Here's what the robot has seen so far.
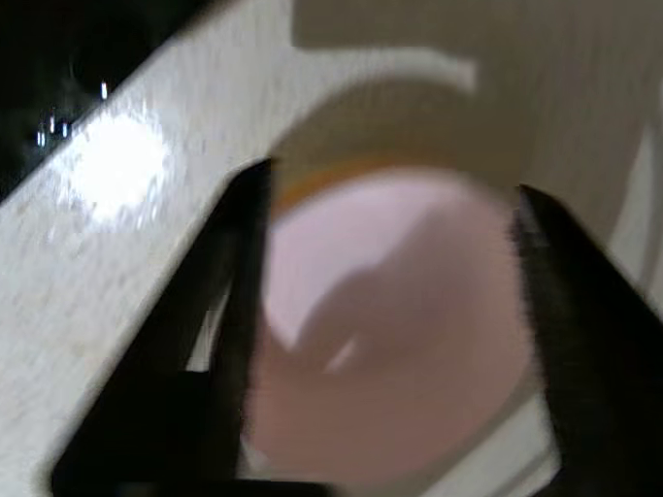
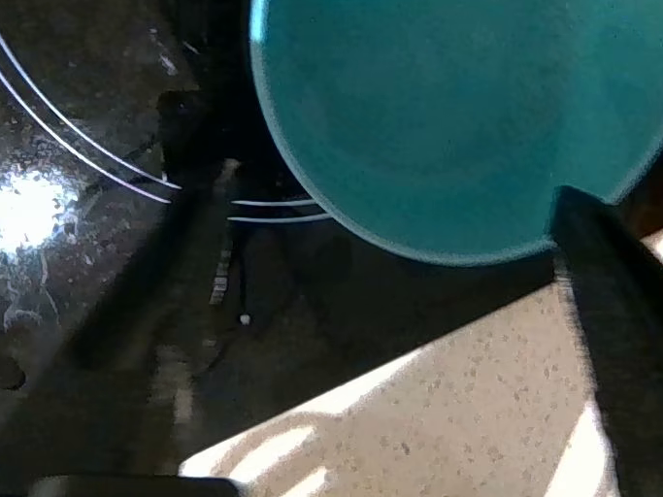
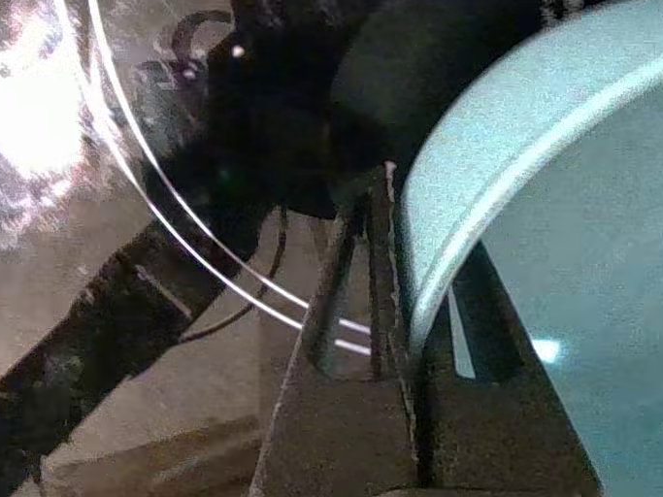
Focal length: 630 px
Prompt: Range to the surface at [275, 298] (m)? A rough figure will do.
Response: 0.15

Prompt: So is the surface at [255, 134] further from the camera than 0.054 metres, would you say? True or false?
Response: true

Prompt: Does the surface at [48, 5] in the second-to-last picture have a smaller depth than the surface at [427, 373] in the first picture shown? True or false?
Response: true

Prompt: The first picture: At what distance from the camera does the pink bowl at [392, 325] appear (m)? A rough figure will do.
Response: 0.29

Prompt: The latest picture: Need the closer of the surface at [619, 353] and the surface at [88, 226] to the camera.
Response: surface at [88, 226]

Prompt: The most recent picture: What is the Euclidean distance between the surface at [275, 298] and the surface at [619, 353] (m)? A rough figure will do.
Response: 0.10

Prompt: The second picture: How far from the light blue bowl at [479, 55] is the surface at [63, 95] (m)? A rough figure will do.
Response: 0.13

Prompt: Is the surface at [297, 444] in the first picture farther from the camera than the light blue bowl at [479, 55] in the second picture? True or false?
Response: true

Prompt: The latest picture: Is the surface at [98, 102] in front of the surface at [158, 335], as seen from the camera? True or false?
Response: true

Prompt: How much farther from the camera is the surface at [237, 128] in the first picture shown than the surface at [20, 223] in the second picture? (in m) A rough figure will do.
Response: 0.04

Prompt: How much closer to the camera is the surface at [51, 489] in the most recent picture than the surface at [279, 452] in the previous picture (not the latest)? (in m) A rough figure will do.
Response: 0.09

